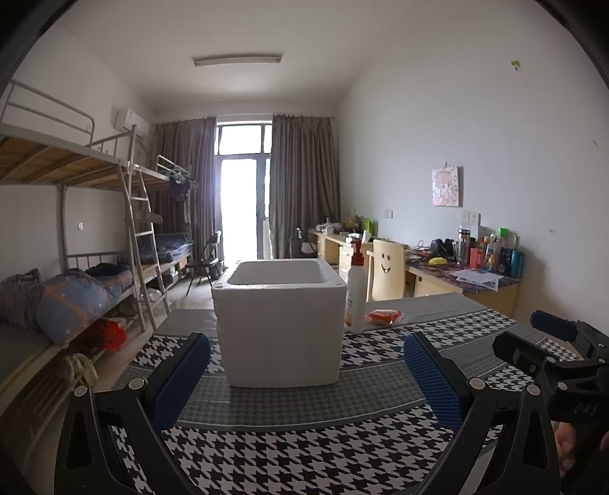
How much farther than the surface at (488,323) is the surface at (395,282) from the camera?
a) 3ft b) 4ft
Answer: a
What is the distance between the surface at (274,81) and the surface at (403,118), measured point to point?
a) 7ft b) 27ft c) 14ft
Answer: a
Who's closer to the camera, the surface at (274,81) or the surface at (313,200)?
a) the surface at (274,81) b) the surface at (313,200)
Answer: a
Give the depth of the surface at (107,213) relative to the camera.
a) 1ft b) 2ft c) 7ft d) 4ft
Answer: c
Does the surface at (172,270) or the surface at (403,118) sit farther from the camera?
a) the surface at (403,118) b) the surface at (172,270)
Answer: b
